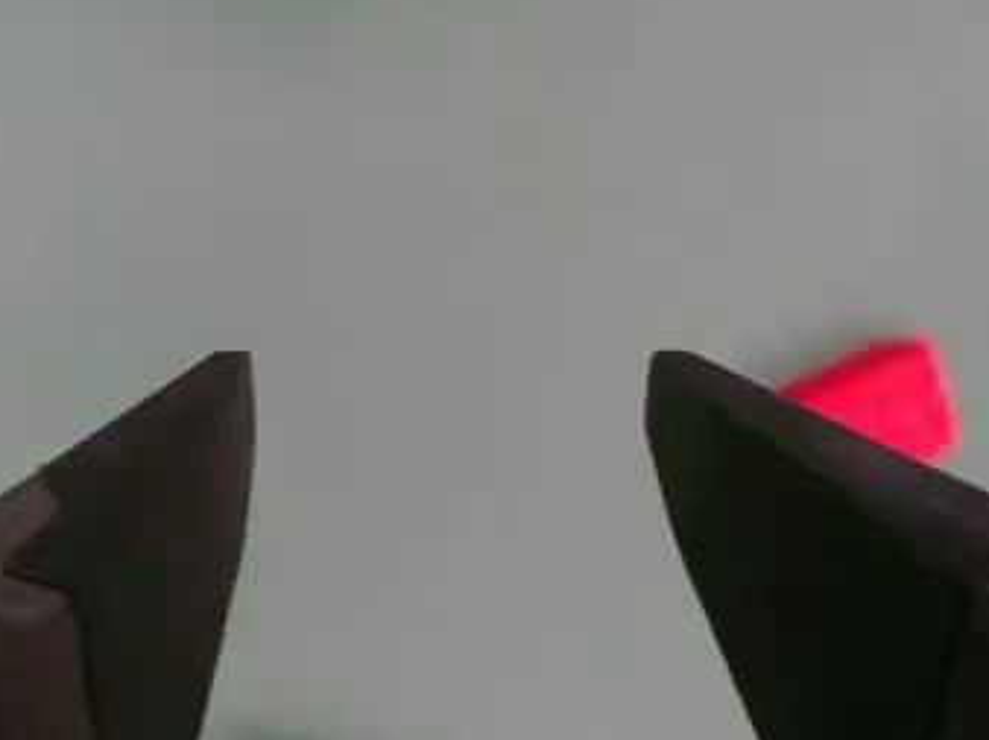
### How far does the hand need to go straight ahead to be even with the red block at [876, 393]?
12.2 cm

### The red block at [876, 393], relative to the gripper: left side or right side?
Right

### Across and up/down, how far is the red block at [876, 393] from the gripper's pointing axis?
Right by 12.5 cm, down by 6.9 cm

